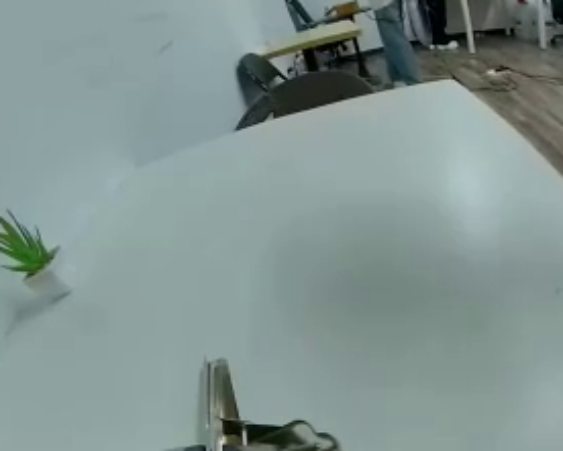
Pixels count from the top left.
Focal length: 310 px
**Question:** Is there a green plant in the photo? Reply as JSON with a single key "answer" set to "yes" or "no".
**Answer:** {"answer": "yes"}

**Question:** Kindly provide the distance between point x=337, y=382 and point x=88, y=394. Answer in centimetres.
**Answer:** 19.6 cm

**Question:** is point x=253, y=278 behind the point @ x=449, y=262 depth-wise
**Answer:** yep

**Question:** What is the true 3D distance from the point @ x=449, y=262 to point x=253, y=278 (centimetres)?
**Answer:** 14.9 cm

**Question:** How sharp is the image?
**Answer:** Rather soft and slightly blurry.

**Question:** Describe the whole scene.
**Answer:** A mostly bare white tabletop fills much of the view, with a small potted plant on the left and a metal gripper at the bottom edge. Beyond the table are dark chairs, another table, and the legs of someone in blue jeans. The floor in the background looks like wood.

